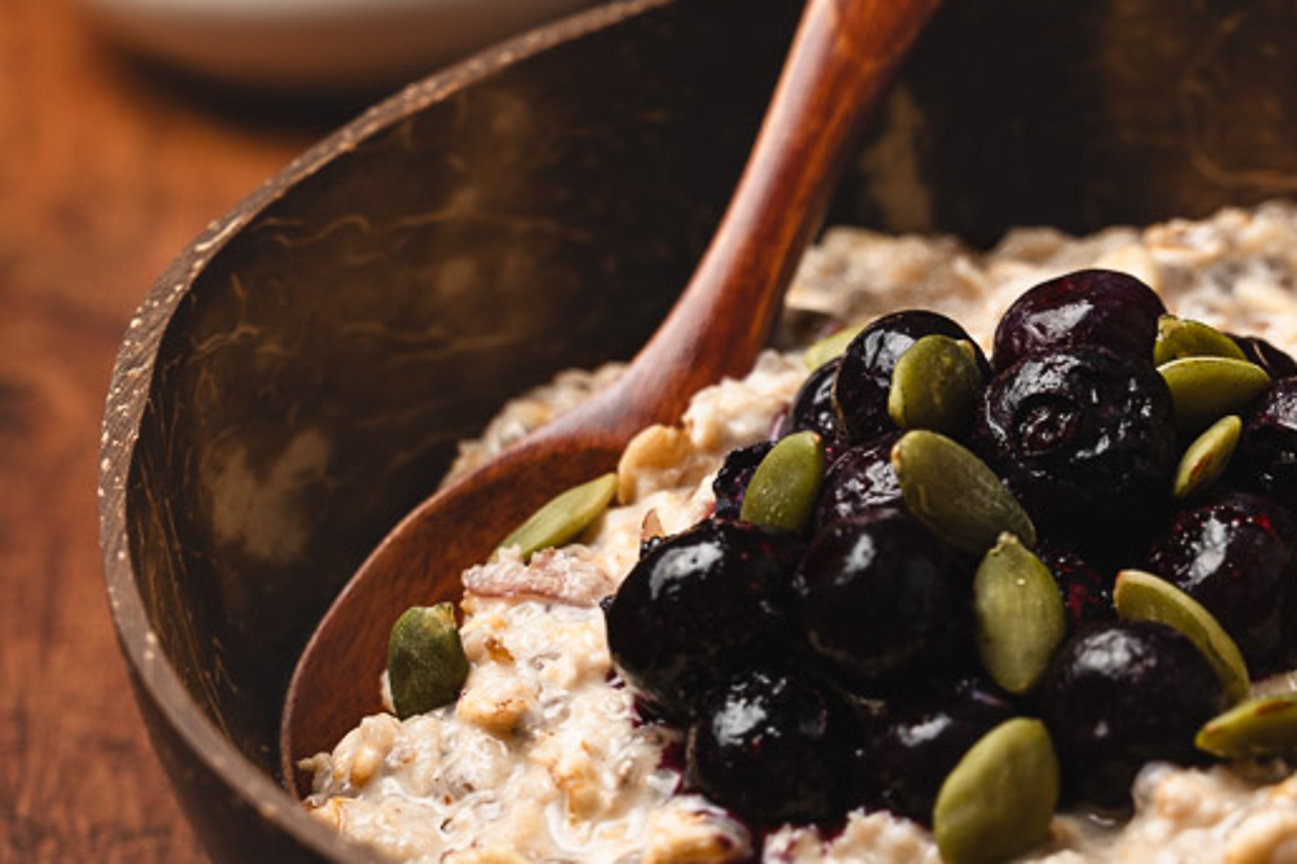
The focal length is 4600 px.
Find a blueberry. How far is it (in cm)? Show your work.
Pixel: (1084, 447)
Endpoints: (1026, 358), (1139, 542)
Size in pixels = √((1139 - 1026)² + (542 - 358)²) = 216 px
Actual size ≈ 1.6 cm
Depth = focal length · actual size / size in pixels = 4600 · 1.6 / 216 = 34.1 cm
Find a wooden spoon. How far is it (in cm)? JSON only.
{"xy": [827, 64], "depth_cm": 38.3}
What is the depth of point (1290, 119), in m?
0.398
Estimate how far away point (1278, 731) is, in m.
0.315
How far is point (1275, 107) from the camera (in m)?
0.398
